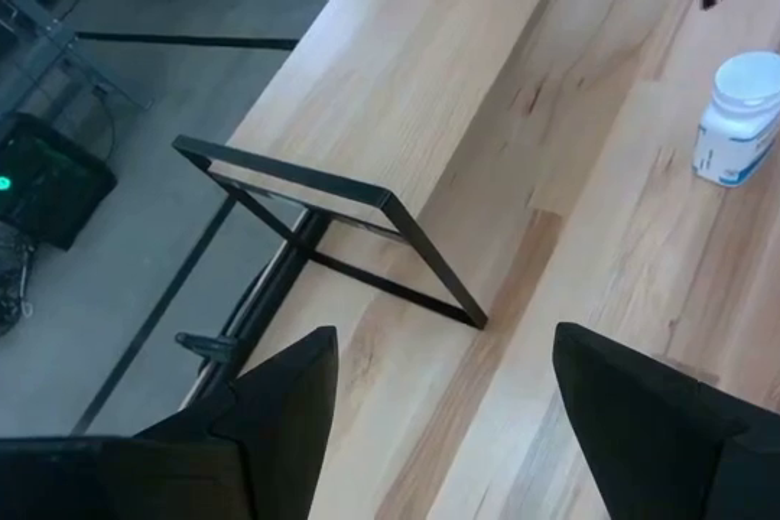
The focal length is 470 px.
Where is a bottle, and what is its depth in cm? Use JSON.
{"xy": [751, 93], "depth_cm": 27.9}
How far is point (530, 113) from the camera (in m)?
0.45
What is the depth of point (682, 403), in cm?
6.7
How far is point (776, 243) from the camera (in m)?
0.31
